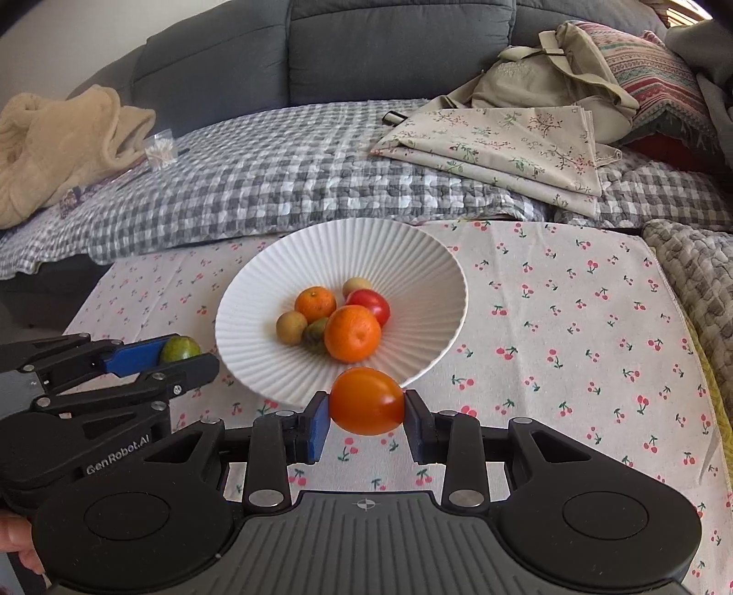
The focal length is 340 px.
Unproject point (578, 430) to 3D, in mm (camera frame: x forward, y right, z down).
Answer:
(207, 156, 84)

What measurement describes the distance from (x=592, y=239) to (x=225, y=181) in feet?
1.614

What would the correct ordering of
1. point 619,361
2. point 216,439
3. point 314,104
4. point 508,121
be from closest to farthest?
point 216,439, point 619,361, point 508,121, point 314,104

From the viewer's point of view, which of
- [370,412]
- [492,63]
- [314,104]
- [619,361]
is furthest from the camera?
[314,104]

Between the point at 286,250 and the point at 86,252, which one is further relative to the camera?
the point at 86,252

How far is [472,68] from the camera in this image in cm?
60.2

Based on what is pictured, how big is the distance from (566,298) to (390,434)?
8.33 inches

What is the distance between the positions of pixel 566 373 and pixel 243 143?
0.641 metres

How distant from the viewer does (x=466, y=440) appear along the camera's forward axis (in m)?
0.080

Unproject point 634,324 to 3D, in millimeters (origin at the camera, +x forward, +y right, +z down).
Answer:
(251, 252, 8)

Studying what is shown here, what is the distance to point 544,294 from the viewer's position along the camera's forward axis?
299 mm

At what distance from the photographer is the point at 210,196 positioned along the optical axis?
0.439m

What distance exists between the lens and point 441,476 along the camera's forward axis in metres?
0.206

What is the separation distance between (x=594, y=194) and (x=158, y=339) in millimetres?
463

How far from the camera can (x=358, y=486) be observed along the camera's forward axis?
209 millimetres

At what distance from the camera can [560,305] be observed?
11.26 inches

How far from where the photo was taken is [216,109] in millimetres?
771

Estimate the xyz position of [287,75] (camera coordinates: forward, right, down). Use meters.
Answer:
(0.747, -0.220, -0.661)

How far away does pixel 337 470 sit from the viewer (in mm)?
219

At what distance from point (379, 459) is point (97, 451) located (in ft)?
0.587

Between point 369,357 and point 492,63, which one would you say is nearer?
point 369,357

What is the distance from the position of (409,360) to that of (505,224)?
0.693 feet

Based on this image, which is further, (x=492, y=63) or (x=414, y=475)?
(x=492, y=63)
